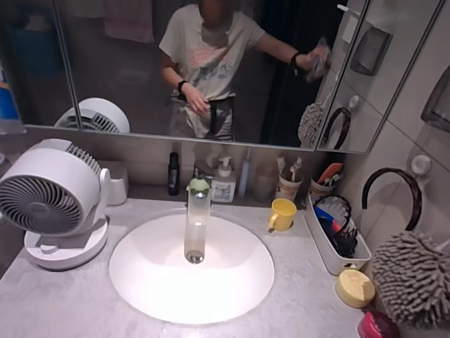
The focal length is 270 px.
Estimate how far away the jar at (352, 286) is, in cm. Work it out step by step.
Edges: (335, 289), (375, 289)
Real size ≈ 10.6 cm
Size in pixels = 375 - 335 = 40 px
Depth = focal length · real size / size in pixels = 270 · 10.6 / 40 = 71.5 cm
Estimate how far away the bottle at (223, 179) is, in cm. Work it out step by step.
Edges: (225, 156), (225, 202)
Real size ≈ 16.0 cm
Size in pixels = 202 - 156 = 46 px
Depth = focal length · real size / size in pixels = 270 · 16.0 / 46 = 93.9 cm
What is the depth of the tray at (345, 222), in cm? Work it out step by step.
Edges: (309, 194), (342, 271)
Real size ≈ 25.9 cm
Size in pixels = √((342 - 309)² + (271 - 194)²) = 84 px
Depth = focal length · real size / size in pixels = 270 · 25.9 / 84 = 83.2 cm
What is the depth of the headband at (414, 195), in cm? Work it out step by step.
Edges: (363, 185), (421, 213)
Real size ≈ 15.2 cm
Size in pixels = √((421 - 363)² + (213 - 185)²) = 64 px
Depth = focal length · real size / size in pixels = 270 · 15.2 / 64 = 64.1 cm
